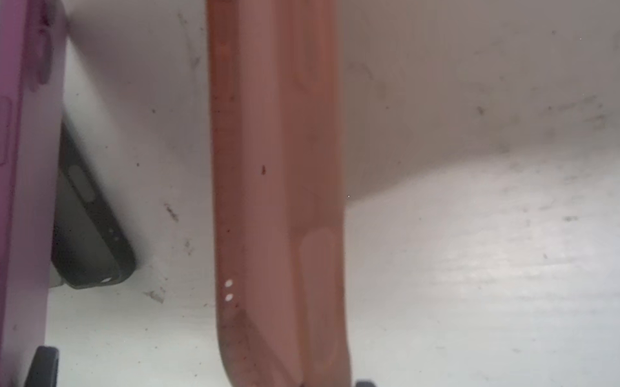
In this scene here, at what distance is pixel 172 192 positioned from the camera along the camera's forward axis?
0.651 ft

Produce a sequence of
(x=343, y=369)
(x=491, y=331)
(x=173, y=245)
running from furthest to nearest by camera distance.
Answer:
1. (x=173, y=245)
2. (x=491, y=331)
3. (x=343, y=369)

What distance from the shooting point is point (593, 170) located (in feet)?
0.339

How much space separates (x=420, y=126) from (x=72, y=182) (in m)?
0.182

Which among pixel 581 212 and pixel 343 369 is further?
pixel 581 212

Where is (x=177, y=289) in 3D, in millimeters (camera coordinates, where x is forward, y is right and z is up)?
(231, -67, -45)

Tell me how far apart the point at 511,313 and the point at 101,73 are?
181 millimetres

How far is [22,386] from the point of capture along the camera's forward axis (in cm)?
14.9

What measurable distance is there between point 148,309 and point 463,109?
0.212m

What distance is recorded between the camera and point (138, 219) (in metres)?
0.223

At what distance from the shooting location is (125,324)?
0.280 m

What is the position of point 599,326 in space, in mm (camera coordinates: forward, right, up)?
(120, 80, -34)

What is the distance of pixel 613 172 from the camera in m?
0.101

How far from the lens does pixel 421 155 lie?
0.126m

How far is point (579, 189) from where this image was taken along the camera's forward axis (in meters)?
0.107

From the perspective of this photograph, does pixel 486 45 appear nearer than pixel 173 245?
Yes

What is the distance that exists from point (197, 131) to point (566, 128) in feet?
0.419
